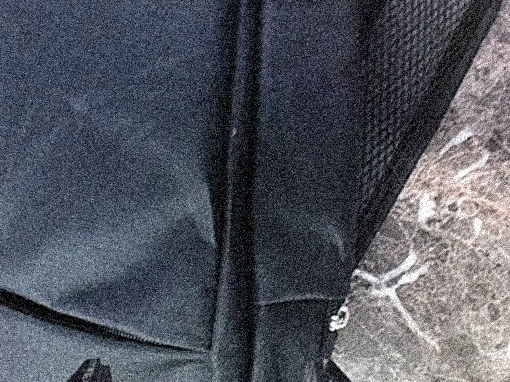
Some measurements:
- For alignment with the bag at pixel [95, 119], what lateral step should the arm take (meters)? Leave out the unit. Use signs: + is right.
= -0.047
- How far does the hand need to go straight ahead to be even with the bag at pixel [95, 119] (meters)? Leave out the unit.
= 0.102
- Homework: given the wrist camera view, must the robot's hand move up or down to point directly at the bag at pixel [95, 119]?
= up
